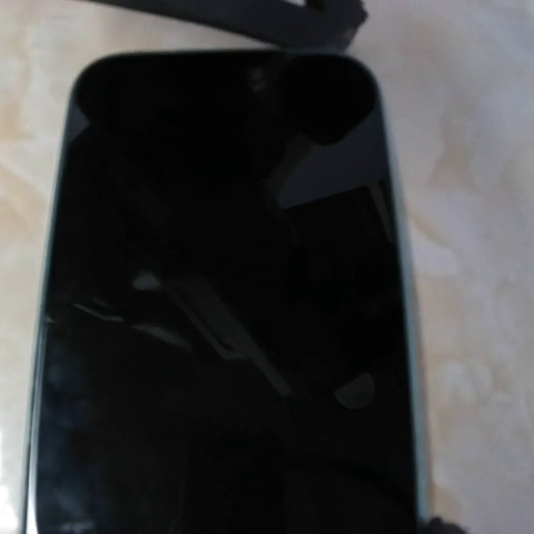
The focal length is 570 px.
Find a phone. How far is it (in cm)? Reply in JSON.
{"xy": [225, 386], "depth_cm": 10.1}
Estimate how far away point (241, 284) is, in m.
0.108
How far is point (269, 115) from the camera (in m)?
0.121
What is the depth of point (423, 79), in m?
0.136
